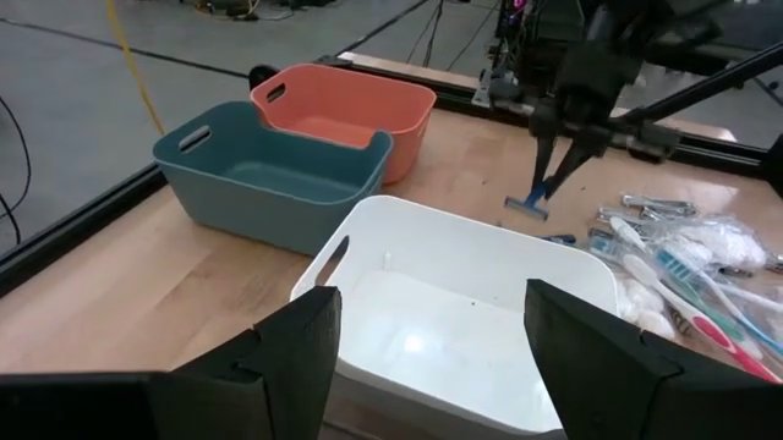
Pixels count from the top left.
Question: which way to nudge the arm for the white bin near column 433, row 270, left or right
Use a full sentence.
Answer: From the hand's current position, the white bin near column 433, row 270 is to the right.

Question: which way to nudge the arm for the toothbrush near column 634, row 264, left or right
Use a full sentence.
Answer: From the hand's current position, the toothbrush near column 634, row 264 is to the right.

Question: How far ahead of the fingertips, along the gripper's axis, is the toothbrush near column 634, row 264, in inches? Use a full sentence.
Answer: The approach depth from the fingertips to the toothbrush near column 634, row 264 is about 8.8 inches.

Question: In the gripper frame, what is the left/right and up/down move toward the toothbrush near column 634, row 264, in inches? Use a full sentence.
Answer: The sideways and vertical offset from the gripper's axis to the toothbrush near column 634, row 264 is 8.0 inches right and 3.9 inches down.

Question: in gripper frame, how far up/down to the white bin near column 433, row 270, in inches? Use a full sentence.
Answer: For the arm to point straight at the white bin near column 433, row 270, its up/down shift in the tool frame is 4.0 inches down.

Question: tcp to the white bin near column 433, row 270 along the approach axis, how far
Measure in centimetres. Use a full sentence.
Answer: The remaining forward travel before the fingers are even with the white bin near column 433, row 270 is 21.5 centimetres.

